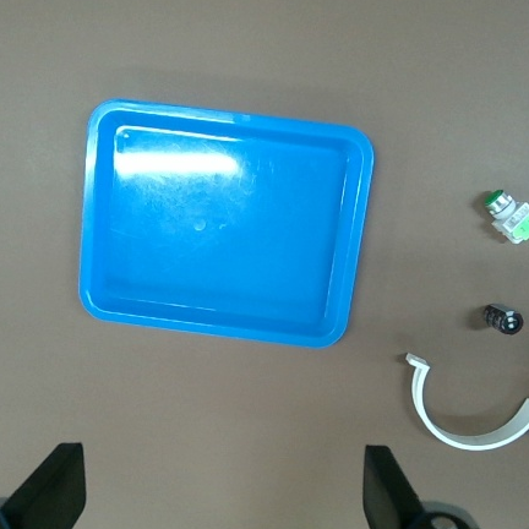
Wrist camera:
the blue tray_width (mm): 332
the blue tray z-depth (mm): 587
